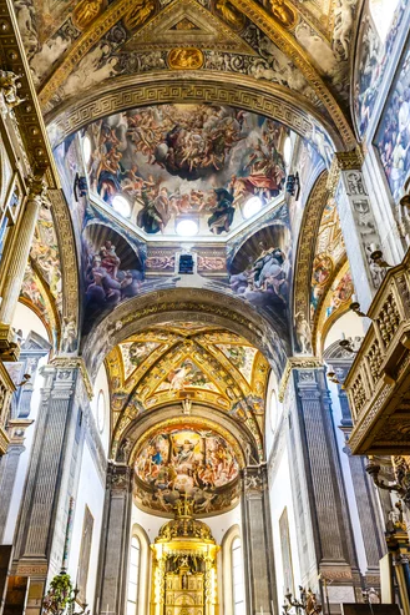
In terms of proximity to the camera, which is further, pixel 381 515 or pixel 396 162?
pixel 381 515

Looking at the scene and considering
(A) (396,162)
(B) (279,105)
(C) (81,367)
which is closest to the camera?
(A) (396,162)

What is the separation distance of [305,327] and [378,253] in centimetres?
1027

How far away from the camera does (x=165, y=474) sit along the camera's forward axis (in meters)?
30.8

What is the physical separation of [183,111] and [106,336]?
28.9 ft

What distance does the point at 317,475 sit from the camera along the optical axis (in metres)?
16.3

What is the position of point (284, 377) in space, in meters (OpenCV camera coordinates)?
(2.81, 2.46, 19.36)

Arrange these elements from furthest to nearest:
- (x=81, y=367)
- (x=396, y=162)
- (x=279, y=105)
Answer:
(x=81, y=367) → (x=279, y=105) → (x=396, y=162)

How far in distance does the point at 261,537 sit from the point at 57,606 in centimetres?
1253

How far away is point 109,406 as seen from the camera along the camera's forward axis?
25690 millimetres

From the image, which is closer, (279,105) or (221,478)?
(279,105)

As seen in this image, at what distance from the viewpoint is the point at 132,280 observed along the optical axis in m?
20.3

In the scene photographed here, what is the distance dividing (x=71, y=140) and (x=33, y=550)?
11615mm

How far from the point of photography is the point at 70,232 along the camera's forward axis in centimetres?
1736

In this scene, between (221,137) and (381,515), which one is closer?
(381,515)

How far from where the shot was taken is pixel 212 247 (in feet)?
69.6

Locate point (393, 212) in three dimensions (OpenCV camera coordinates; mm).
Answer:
(3518, -1775, 10244)

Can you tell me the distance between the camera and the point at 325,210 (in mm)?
17278

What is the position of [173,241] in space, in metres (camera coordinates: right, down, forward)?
(-1.23, -2.60, 21.31)

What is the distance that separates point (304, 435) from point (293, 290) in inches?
198

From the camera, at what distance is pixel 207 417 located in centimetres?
2816

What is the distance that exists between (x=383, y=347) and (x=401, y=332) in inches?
34.0

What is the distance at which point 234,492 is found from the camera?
2933 cm
